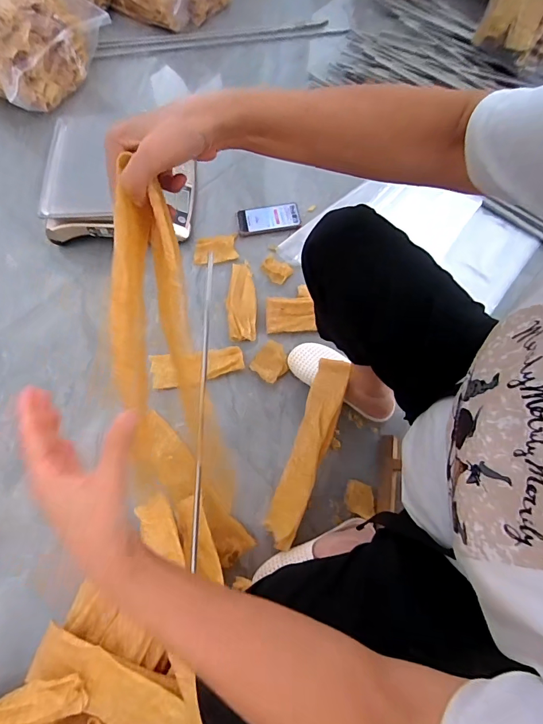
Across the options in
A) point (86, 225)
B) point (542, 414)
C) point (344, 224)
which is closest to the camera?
point (542, 414)

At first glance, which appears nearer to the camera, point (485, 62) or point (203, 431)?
point (203, 431)

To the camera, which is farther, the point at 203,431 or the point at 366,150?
the point at 203,431

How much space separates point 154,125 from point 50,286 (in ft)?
2.510

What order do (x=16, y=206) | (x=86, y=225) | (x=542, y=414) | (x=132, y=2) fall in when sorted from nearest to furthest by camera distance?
(x=542, y=414) < (x=86, y=225) < (x=16, y=206) < (x=132, y=2)

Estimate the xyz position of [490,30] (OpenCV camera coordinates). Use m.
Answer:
(0.596, -0.904, 1.051)

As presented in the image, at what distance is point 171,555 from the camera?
585mm

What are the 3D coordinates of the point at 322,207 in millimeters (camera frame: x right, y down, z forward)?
(132, -397, 991)

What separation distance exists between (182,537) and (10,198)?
3.169ft

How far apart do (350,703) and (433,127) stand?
1.464 ft

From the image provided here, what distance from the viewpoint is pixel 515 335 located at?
305mm

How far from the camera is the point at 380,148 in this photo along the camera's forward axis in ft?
1.148

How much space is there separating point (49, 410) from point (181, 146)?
0.246m

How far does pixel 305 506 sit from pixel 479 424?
0.461m

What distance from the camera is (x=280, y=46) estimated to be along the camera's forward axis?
1.219 m

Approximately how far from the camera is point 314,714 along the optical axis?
0.814 ft

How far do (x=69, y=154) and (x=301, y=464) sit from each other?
0.890 metres

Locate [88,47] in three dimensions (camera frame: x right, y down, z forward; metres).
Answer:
(-0.523, -0.901, 1.105)

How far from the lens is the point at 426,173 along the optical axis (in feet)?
1.226

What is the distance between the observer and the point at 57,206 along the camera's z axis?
87.7cm

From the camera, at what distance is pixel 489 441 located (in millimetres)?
284

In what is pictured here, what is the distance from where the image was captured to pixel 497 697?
0.218m

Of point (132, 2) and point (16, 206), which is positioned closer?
point (16, 206)
